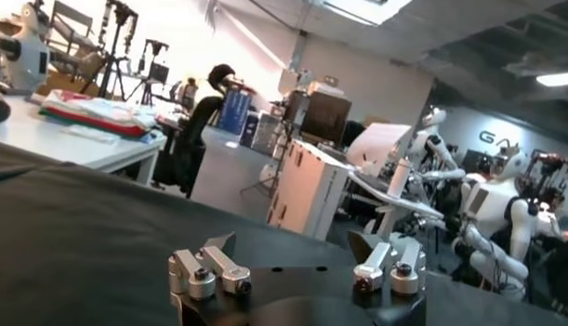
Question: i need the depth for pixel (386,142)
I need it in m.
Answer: Estimated at 2.53 m.

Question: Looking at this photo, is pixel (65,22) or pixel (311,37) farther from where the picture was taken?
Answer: Farther: pixel (311,37)

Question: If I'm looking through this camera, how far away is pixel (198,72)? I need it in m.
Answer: Approximately 6.97 m.

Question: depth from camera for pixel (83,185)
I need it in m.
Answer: Close to 0.53 m.

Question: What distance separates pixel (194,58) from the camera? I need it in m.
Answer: About 6.89 m.

